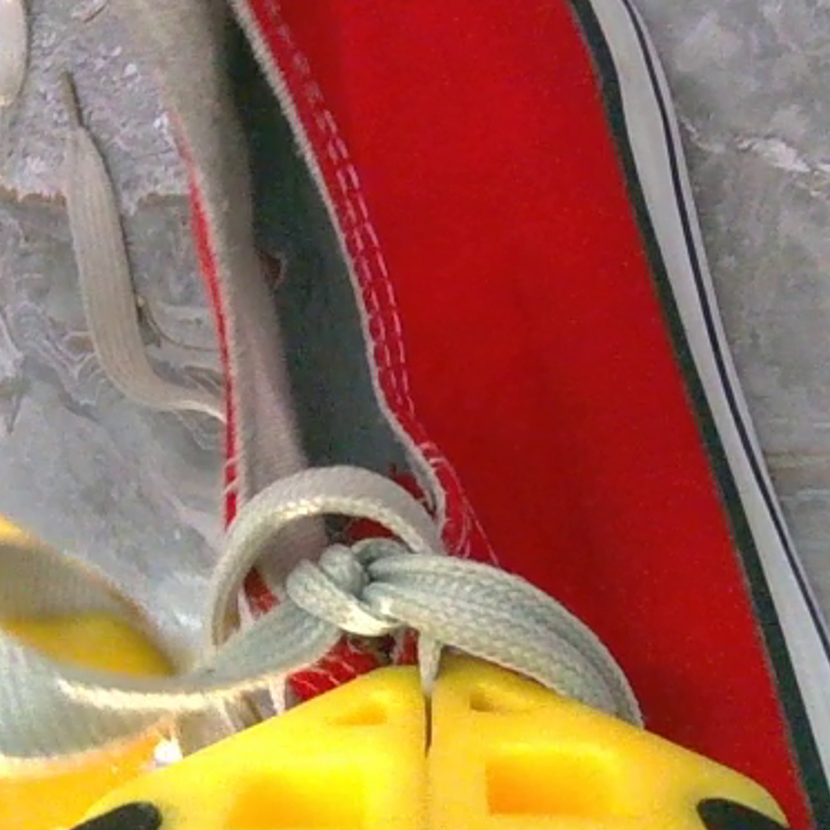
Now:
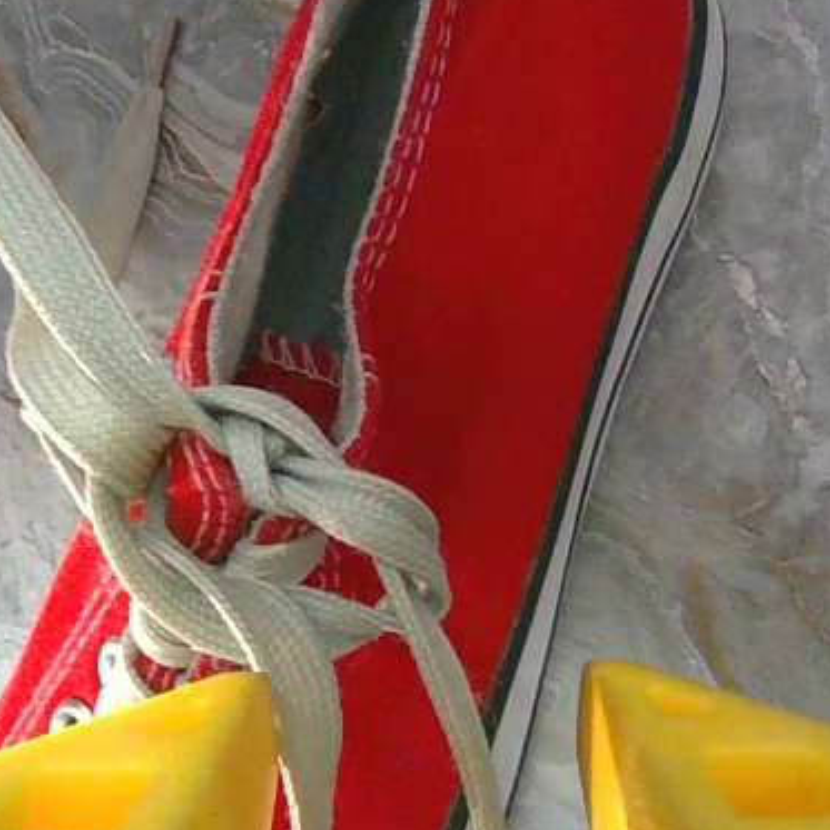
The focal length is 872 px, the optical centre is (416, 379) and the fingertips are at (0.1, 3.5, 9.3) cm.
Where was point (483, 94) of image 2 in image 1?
[394, 149]
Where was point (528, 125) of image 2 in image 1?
[454, 146]
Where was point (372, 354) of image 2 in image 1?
[430, 441]
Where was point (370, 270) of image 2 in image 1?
[394, 368]
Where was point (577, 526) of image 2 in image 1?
[768, 495]
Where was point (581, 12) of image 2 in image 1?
[436, 17]
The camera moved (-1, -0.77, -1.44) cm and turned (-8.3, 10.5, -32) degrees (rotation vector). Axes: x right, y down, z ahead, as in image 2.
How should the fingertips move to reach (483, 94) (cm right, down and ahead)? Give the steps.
Same point in image 1: (394, 149)
Lens distortion: small
Corrected for the turn = (394, 149) rotated by (8.3, -10.5, 32) degrees = (405, -8)
Parallax in y = -8 - 94 = -102 px
Pixels from centre = -8 - 379 = -387 px
Depth = (focal length · move down - pixels from centre · move ahead) / parallax = (872 · (-0.77) - (-387) · (-1.44)) / (-102) = (-671.44 - 557.28) / (-102) = -1228.72 / (-102) = 12.0 cm
Right of the camera = (x - centre x) · depth / focal length = (483 - 416) · 12.0 / 872 = 0.9 cm
Down from the camera = (y - centre y) · depth / focal length = (94 - 379) · 12.0 / 872 = -3.9 cm
From the fingertips = (right, down, depth) - fingertips = (0.9, -3.9, 12.0) - (0.1, 3.5, 9.3) = (0.8, -7.4, 2.7) cm
If I closed now, would that point be between the fingertips? no
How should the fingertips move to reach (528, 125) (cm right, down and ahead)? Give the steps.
Same point in image 1: (454, 146)
Lens distortion: small
Corrected for the turn = (454, 146) rotated by (8.3, -10.5, 32) degrees = (459, 27)
Parallax in y = 27 - 125 = -98 px
Pixels from centre = 27 - 379 = -352 px
Depth = (focal length · move down - pixels from centre · move ahead) / parallax = (872 · (-0.77) - (-352) · (-1.44)) / (-98) = (-671.44 - 506.88) / (-98) = -1178.32 / (-98) = 12.0 cm
Right of the camera = (x - centre x) · depth / focal length = (528 - 416) · 12.0 / 872 = 1.5 cm
Down from the camera = (y - centre y) · depth / focal length = (125 - 379) · 12.0 / 872 = -3.5 cm
From the fingertips = (right, down, depth) - fingertips = (1.5, -3.5, 12.0) - (0.1, 3.5, 9.3) = (1.4, -7.0, 2.7) cm
If I closed now, would that point be between the fingertips? no
